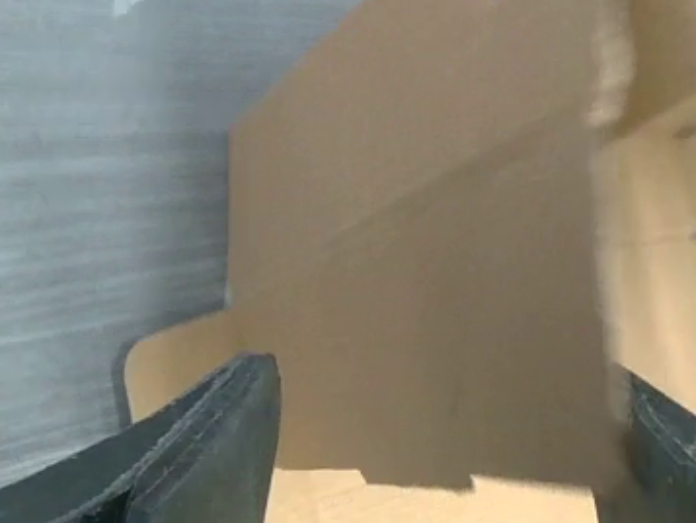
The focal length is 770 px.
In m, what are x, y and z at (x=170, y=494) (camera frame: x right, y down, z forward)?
(-0.021, 0.027, 0.092)

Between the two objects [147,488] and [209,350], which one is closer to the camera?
[147,488]

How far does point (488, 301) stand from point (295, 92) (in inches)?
4.53

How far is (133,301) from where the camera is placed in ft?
0.827

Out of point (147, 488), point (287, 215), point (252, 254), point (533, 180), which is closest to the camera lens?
point (147, 488)

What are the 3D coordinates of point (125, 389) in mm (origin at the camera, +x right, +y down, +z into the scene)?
(-68, 40, 245)

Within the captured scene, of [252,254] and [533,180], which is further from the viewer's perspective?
[252,254]

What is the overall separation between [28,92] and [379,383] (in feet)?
0.491

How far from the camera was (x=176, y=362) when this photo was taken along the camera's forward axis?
25.4cm

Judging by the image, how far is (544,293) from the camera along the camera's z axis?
0.129 metres

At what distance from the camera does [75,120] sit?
0.255m

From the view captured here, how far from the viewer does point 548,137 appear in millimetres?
131

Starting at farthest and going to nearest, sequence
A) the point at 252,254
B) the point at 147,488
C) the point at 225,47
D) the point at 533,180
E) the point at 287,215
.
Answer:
the point at 225,47 > the point at 252,254 > the point at 287,215 > the point at 533,180 > the point at 147,488

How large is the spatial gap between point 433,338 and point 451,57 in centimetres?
6.0

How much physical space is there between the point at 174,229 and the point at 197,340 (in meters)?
0.038

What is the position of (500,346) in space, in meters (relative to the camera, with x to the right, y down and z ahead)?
(0.028, 0.016, 0.139)

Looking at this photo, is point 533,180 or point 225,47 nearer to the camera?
point 533,180

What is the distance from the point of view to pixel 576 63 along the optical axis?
0.129 metres

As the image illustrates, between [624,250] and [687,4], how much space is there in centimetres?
26.3

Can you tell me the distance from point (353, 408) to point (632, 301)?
22.3 cm

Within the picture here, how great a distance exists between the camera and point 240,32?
0.950 feet

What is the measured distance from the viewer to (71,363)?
24.0 cm

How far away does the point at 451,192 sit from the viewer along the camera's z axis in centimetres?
15.5
